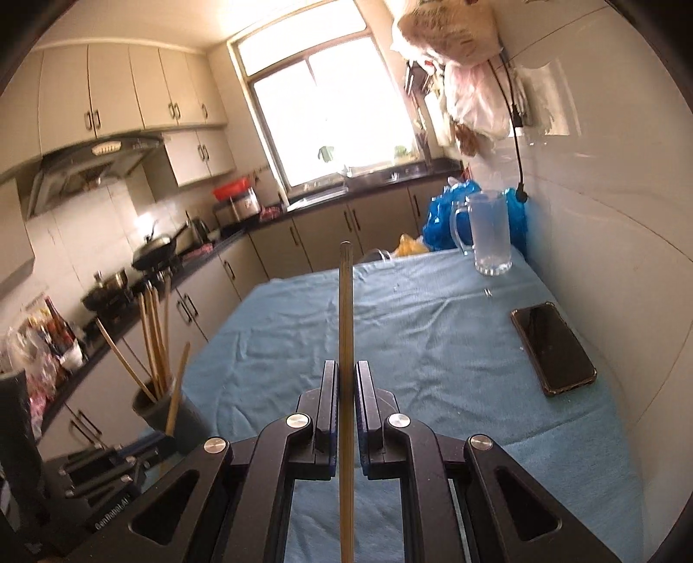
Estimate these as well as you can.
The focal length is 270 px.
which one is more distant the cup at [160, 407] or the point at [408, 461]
the cup at [160, 407]
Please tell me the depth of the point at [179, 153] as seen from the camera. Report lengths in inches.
55.6 inches
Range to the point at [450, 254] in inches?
23.1 inches
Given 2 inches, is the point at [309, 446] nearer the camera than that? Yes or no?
no
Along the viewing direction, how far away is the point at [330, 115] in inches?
69.9 inches
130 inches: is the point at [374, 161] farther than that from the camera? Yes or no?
no
